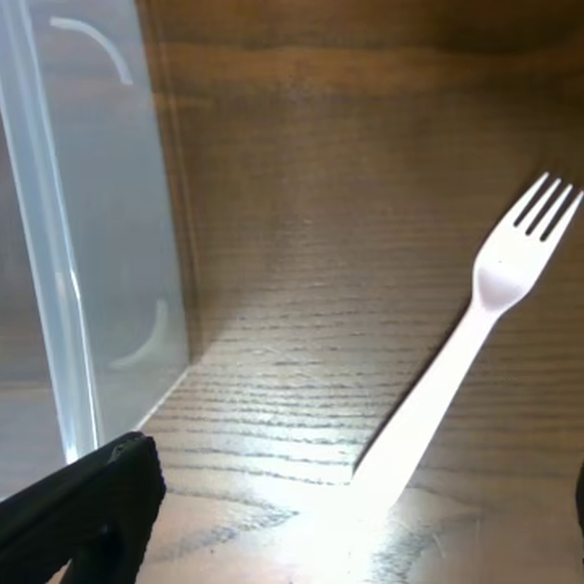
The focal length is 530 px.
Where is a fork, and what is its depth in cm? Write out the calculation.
Location: (526, 234)
Endpoints: (370, 508), (557, 179)
Span in the image = sqrt((557 - 370)^2 + (508 - 179)^2) = 378 px
Actual span ≈ 16.4 cm
Depth = focal length * actual span / span in the image = 530 * 16.4 / 378 = 23.0 cm
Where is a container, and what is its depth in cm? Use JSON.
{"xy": [18, 359], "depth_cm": 23.9}
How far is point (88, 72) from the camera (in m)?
0.21
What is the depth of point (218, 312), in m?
0.23
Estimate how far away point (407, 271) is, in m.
0.22
